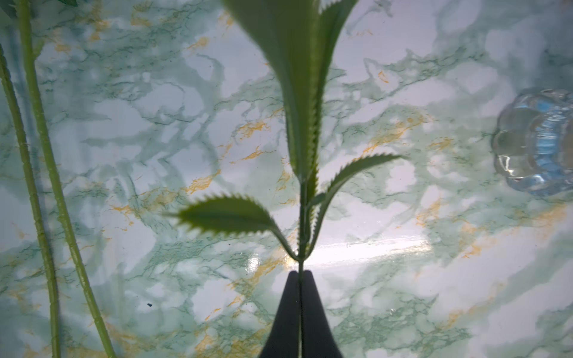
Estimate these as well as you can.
Could you estimate how far point column 66, row 96 is from the camera?
A: 0.178 meters
B: 0.474 meters
C: 0.109 meters
D: 0.291 meters
Answer: A
Could you estimate how far point column 357, row 58 is from the camera?
A: 0.182 meters
B: 1.864 meters
C: 0.395 meters
D: 0.858 meters
Answer: A
Could you estimate how far point column 531, row 244 is from the camera?
A: 0.116 meters
B: 0.350 meters
C: 0.201 meters
Answer: C
Could you estimate how far point column 139, row 209 is from the camera?
A: 0.283 meters
B: 0.189 meters
C: 0.426 meters
Answer: B
Could you estimate how far point column 128, row 332 is from the camera?
A: 0.291 meters
B: 0.425 meters
C: 0.200 meters
Answer: C
Could you estimate how far point column 161, row 46 is from the camera?
A: 0.274 meters
B: 0.114 meters
C: 0.177 meters
D: 0.073 meters
Answer: C
Point column 217, row 283 — depth?
A: 0.100 meters
B: 0.197 meters
C: 0.051 meters
Answer: B
